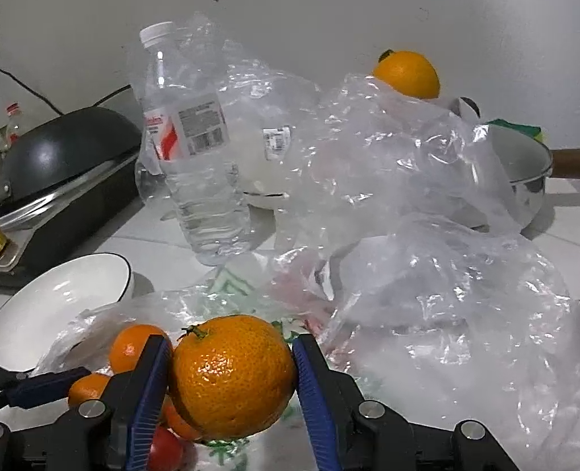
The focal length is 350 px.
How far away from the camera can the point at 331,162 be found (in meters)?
0.21

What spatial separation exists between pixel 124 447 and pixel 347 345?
0.14 meters

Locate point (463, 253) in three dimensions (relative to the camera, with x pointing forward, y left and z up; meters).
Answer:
(0.153, -0.084, -0.008)

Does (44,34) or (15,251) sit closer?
(15,251)

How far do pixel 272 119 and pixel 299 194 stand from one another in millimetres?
160

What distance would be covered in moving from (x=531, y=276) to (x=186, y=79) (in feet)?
0.88

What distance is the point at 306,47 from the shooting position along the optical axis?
514mm

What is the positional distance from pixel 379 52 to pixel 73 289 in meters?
0.54

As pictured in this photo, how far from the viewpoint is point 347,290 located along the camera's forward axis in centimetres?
18.3

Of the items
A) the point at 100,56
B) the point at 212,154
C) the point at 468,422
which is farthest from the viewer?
the point at 100,56

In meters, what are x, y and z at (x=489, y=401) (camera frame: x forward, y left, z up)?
(0.120, -0.089, -0.068)

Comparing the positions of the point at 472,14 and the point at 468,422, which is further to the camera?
the point at 472,14

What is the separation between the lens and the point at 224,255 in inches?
12.63

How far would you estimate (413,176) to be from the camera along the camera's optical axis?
16.8 centimetres

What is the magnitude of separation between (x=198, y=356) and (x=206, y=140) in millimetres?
214

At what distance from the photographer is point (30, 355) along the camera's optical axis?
23.6 cm

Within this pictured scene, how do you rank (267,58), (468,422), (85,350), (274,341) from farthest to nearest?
(267,58) → (85,350) → (274,341) → (468,422)

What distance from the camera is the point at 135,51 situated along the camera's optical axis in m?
0.58

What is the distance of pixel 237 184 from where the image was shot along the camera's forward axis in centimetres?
30.6

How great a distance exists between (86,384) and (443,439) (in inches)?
7.45

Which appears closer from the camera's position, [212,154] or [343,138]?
[343,138]

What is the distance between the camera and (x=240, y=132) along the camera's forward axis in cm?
35.8

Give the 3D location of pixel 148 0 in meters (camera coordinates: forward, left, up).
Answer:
(0.513, 0.244, 0.452)
